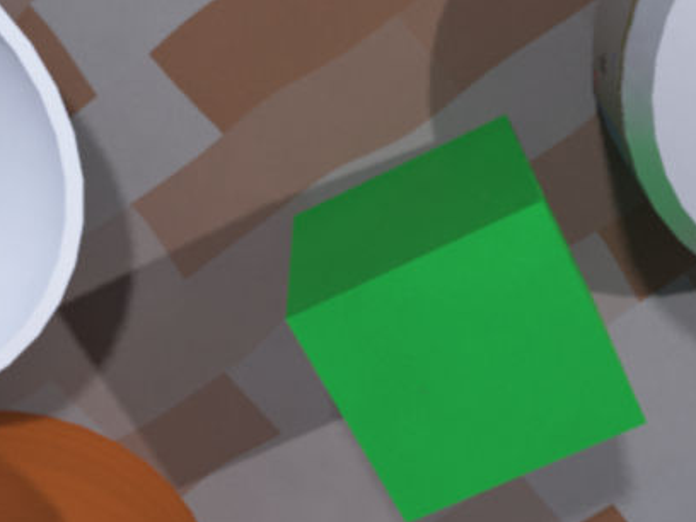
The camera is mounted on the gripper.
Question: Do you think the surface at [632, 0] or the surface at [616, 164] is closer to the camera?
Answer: The surface at [632, 0] is nearer.

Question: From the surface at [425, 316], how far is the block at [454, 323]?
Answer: About 0.2 in, straight-line.

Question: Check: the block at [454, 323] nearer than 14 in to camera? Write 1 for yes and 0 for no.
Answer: 1

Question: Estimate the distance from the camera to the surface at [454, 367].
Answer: Roughly 8.4 in from the viewpoint.

